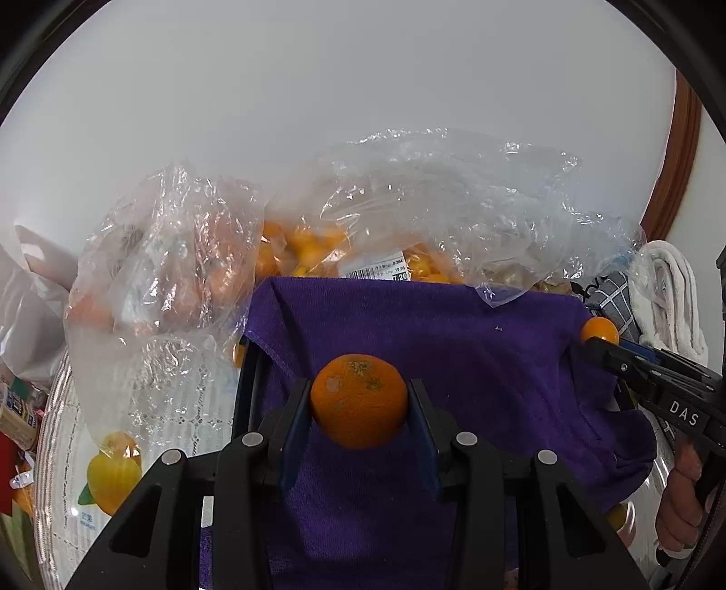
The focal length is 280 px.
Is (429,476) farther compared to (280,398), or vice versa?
(280,398)

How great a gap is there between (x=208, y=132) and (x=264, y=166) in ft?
0.23

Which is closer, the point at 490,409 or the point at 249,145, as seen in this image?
the point at 490,409

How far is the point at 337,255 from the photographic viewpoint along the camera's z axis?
0.704 ft

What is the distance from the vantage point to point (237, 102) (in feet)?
0.60

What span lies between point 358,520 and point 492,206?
0.28 m

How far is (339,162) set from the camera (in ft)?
0.74

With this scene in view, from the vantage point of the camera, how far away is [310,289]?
0.20 meters

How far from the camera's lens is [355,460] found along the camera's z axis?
5.89 inches

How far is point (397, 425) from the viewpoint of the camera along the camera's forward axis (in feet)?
0.33

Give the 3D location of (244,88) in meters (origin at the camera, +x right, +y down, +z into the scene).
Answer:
(-0.103, -0.204, 0.174)

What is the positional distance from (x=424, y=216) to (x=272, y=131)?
0.16m

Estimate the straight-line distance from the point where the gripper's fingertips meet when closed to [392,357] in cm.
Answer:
7.8

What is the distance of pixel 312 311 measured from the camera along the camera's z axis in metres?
0.21

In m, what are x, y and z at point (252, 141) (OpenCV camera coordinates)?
(-0.101, -0.165, 0.214)

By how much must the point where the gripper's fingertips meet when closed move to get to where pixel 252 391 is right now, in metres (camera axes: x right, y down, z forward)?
(-0.061, 0.010, 0.019)

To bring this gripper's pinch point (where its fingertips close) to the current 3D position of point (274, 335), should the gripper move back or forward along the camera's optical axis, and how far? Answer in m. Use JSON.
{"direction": "forward", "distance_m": 0.043}

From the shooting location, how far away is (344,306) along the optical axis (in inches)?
8.30

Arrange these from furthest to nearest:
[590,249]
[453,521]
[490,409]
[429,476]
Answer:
[590,249], [490,409], [453,521], [429,476]

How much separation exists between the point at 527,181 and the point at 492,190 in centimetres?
3.9

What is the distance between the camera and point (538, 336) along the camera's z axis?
9.05 inches

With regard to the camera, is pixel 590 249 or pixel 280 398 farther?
pixel 590 249

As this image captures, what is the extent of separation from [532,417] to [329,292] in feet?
0.60

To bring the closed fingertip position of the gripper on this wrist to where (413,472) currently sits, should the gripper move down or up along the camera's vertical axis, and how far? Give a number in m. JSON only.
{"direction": "down", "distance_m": 0.061}

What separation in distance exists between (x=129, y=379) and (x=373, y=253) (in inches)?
8.90

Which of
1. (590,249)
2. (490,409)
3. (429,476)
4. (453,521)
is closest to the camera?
(429,476)

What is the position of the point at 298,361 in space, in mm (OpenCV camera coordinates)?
(-40, 31, 182)
